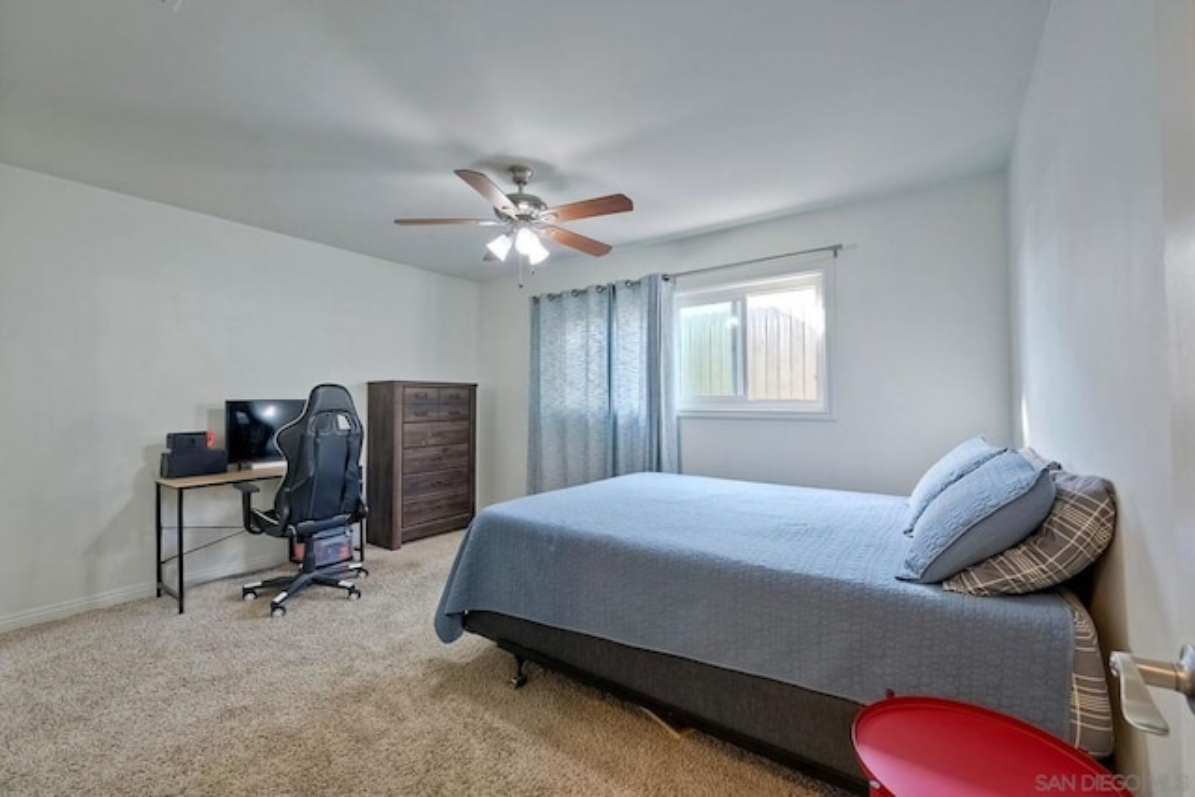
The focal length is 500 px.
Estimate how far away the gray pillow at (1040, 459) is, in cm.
181.4
